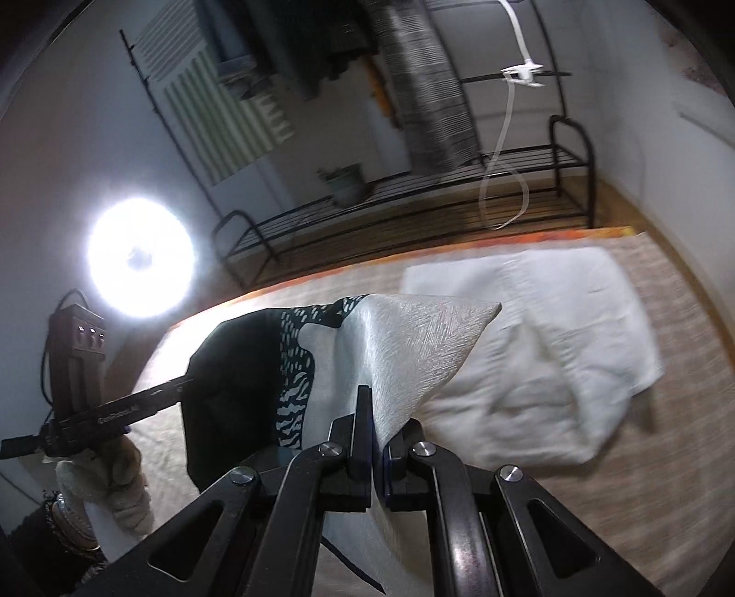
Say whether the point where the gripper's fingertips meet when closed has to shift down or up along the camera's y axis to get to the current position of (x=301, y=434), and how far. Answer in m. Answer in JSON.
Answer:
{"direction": "down", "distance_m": 0.038}

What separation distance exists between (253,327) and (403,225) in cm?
103.1

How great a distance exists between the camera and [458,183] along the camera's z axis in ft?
2.65

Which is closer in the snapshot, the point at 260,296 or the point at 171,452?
the point at 171,452

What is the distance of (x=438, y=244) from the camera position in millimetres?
974

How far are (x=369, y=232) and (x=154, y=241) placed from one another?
0.87m

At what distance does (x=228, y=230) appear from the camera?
124.5 cm

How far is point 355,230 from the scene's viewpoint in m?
1.25

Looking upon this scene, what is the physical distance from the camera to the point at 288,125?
791 millimetres

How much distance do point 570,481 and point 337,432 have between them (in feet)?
0.67

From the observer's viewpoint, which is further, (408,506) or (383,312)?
(383,312)

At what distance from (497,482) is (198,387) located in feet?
0.72

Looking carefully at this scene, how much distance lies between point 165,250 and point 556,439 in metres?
0.80

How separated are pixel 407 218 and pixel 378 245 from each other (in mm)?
204

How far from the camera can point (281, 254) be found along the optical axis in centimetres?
140.0

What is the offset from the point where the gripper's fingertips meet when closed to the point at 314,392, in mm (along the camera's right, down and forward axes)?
(-37, 11, 45)

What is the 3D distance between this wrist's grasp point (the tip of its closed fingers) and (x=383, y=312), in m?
0.04

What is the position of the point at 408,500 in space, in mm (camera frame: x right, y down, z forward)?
(10, 49, 65)

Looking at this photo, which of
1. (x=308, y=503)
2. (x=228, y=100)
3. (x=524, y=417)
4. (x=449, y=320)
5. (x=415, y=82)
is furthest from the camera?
(x=228, y=100)

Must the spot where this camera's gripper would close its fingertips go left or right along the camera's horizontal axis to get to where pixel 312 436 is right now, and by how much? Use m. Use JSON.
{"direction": "left", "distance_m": 0.037}

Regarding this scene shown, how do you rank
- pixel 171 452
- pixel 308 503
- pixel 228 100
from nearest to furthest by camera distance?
pixel 308 503 → pixel 171 452 → pixel 228 100

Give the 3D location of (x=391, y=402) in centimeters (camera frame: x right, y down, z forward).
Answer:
(0.8, 3.0, 9.9)

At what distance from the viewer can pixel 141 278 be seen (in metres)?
0.54

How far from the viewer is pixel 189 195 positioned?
1026 mm

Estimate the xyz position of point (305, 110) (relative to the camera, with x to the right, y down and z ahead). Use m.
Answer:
(-0.299, -0.967, 1.028)

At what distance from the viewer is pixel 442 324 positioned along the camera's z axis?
0.12 m

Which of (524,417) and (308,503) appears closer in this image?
(308,503)
